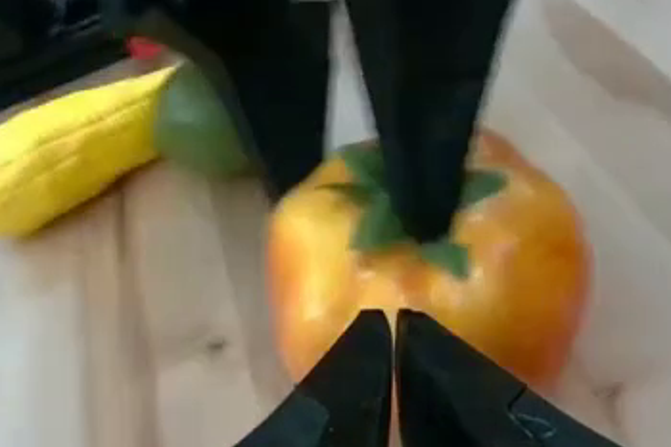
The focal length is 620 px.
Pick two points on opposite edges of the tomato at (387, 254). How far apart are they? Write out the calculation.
Physical size ≈ 7.5 cm
Edge pixels: (268, 251), (588, 261)
Apparent size = √((588 − 268)² + (261 − 251)²) = 320 px
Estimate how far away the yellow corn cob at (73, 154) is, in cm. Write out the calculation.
Physical size ≈ 4.1 cm
Edge pixels: (45, 104), (95, 194)
Apparent size = √((95 − 45)² + (194 − 104)²) = 103 px
Distance from the camera = focal length × physical size ÷ apparent size = 620 × 4.1 ÷ 103 = 24.7 cm
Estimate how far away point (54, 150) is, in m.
0.247
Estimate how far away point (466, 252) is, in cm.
12.8
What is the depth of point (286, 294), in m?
0.146
